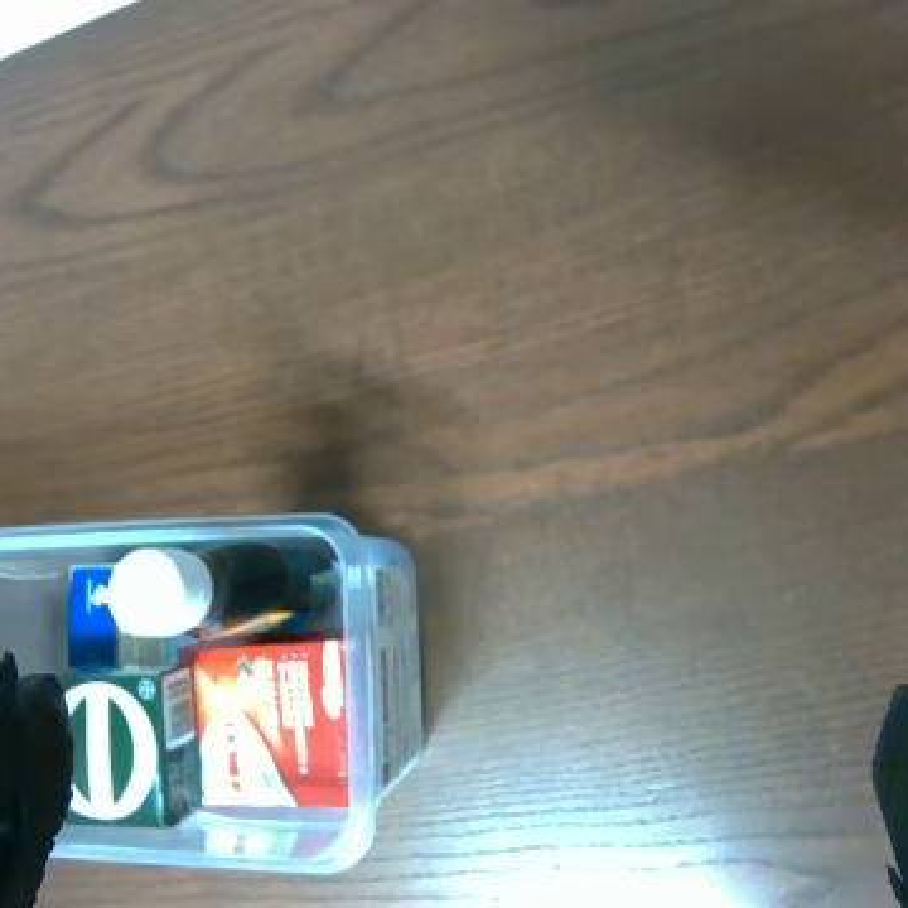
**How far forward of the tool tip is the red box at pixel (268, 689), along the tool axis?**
195 millimetres.

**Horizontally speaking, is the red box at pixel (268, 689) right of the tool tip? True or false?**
False.

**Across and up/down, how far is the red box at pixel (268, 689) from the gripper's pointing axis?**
Left: 86 millimetres / down: 160 millimetres.

